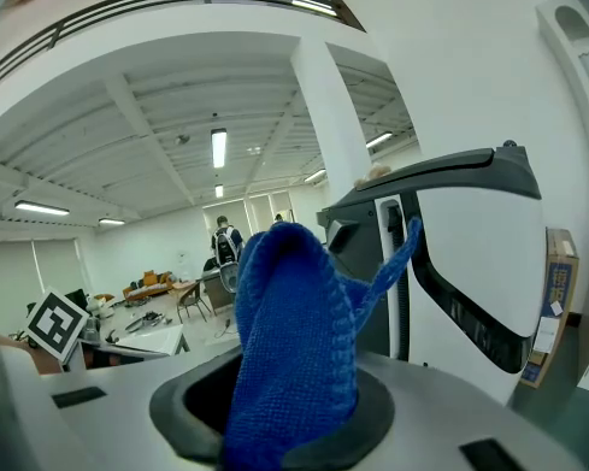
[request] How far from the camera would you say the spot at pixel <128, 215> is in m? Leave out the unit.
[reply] 3.54
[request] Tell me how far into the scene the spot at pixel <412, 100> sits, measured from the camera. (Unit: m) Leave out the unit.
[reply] 1.30
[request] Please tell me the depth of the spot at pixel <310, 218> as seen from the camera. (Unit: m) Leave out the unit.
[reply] 4.97
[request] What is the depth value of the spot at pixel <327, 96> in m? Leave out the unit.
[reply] 1.05
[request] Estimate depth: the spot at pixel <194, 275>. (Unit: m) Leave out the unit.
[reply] 4.30
